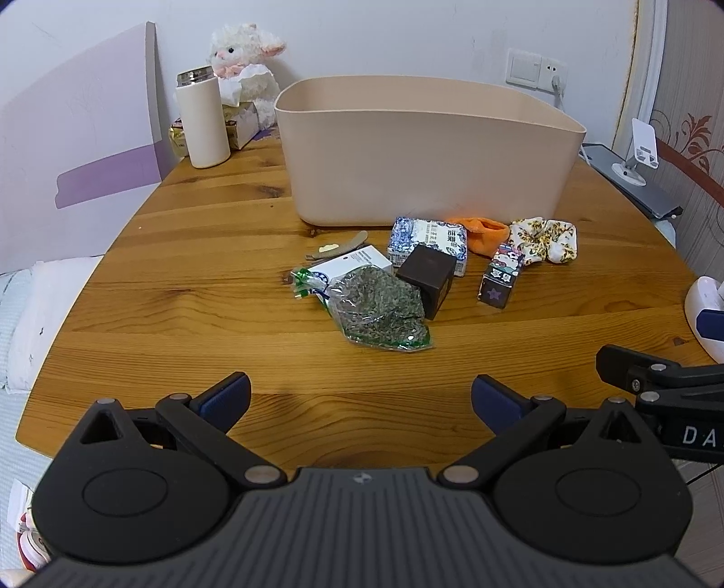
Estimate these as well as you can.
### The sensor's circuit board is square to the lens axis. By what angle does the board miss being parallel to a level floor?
45°

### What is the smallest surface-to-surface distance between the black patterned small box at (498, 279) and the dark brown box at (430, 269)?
2.3 cm

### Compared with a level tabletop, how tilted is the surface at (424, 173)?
85°

